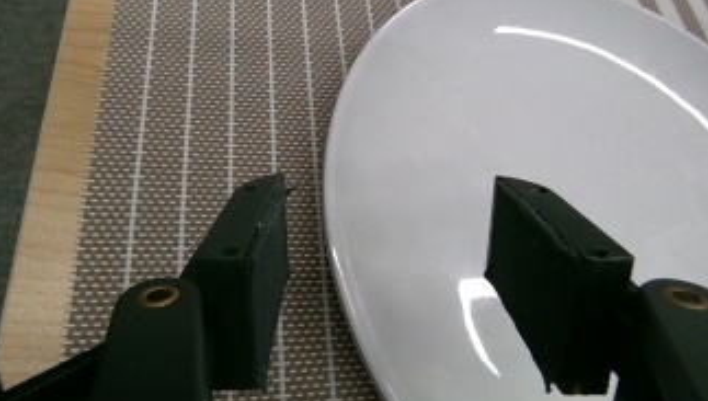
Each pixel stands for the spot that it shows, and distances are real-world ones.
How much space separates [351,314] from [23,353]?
2.99 inches

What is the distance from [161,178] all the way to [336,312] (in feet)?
0.20

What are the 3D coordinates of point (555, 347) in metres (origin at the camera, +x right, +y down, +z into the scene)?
(0.031, 0.022, 0.073)

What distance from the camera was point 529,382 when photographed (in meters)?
0.12

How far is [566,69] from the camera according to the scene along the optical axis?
0.603 ft

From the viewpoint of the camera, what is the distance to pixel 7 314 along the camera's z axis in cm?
11.1

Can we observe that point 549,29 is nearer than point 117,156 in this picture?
No

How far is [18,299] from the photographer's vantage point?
0.368 feet

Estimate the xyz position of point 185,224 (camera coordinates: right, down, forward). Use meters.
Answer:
(-0.046, 0.007, 0.129)

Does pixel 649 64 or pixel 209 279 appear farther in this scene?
pixel 649 64

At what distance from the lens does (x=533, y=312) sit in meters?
0.08

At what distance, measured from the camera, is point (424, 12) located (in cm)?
16.0

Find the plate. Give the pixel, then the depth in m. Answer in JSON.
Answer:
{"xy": [566, 121], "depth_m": 0.176}

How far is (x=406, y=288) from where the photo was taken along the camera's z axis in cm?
11.7

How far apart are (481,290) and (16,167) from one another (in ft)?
2.81

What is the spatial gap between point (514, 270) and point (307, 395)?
64mm

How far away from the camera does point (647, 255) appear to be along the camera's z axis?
16.5 cm

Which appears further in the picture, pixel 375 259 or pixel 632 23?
pixel 632 23
